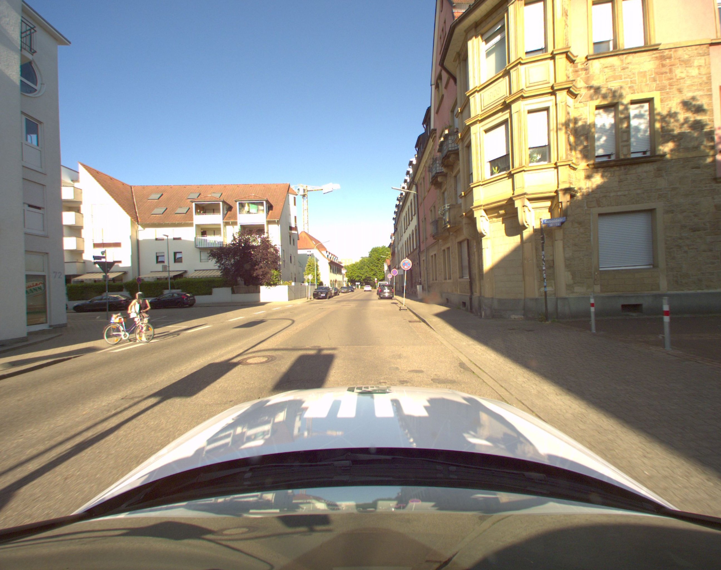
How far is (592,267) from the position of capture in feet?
28.6

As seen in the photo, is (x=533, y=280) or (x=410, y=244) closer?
(x=533, y=280)

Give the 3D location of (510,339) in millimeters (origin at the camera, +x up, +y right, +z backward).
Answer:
(-1457, 3788, -7057)

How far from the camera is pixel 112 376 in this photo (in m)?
6.17

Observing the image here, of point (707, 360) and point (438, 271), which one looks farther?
point (438, 271)

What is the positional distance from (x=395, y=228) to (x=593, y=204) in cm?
3981

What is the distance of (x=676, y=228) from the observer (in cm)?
832

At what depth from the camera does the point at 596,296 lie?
8680mm

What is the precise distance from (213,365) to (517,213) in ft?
32.1

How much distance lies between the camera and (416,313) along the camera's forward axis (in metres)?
13.2

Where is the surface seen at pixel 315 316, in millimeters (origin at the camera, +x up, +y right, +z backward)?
(-1770, -2689, -14599)

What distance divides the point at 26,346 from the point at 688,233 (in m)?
21.0

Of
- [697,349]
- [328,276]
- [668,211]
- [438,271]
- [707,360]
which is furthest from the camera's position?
[328,276]

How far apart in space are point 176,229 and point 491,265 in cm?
3500

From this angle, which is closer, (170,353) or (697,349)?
(697,349)

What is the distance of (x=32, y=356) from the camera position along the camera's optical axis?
27.3 feet

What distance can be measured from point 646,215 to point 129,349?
692 inches

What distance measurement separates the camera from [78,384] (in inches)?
225

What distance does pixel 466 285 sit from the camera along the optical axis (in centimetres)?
1253

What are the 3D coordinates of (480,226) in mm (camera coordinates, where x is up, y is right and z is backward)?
(2044, 4163, -9801)

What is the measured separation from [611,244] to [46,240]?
2256cm

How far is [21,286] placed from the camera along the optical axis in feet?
28.0

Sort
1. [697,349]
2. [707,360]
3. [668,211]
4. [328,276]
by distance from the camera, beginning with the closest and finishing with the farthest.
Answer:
[707,360] → [697,349] → [668,211] → [328,276]
